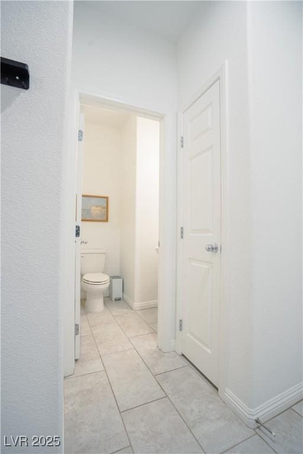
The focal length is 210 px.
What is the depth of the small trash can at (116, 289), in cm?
320.3
